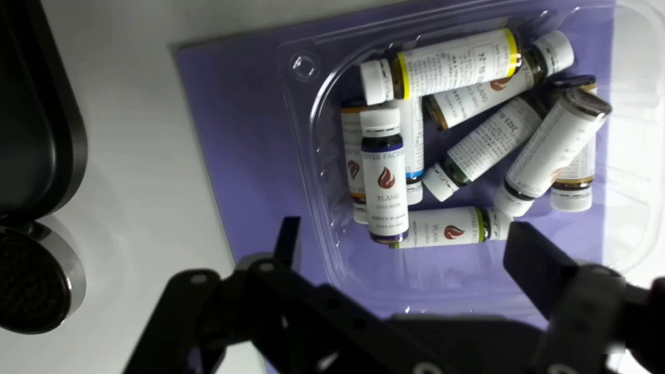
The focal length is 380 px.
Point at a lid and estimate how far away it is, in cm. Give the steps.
Location: (375, 69)
Edges: (372, 60), (381, 102)
Span in pixels = √((381 - 372)² + (102 - 60)²) = 43 px
True span ≈ 2.1 cm
Depth = focal length · true span / span in pixels = 380 · 2.1 / 43 = 18.6 cm
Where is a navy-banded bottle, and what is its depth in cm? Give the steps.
Location: (382, 146)
Edges: (380, 108), (388, 244)
Span in pixels = √((388 - 380)² + (244 - 108)²) = 136 px
True span ≈ 8.1 cm
Depth = focal length · true span / span in pixels = 380 · 8.1 / 136 = 22.6 cm
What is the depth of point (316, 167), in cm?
25.9
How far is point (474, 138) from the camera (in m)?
0.224
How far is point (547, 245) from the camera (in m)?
0.134
